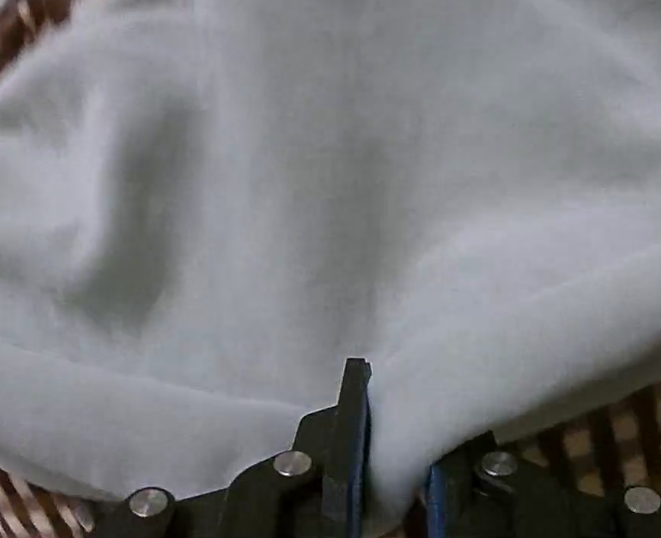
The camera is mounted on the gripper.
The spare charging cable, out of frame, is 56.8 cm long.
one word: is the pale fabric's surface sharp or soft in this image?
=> Soft
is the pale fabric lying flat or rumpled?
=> rumpled, with soft folds
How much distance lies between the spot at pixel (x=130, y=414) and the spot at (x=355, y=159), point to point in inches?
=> About 4.4in
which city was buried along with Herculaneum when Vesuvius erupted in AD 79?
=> Pompeii was buried along with Herculaneum in that eruption.
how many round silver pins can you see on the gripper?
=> There are four round silver pins visible on the gripper.
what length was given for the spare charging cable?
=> The spare charging cable is 56.8 cm long.
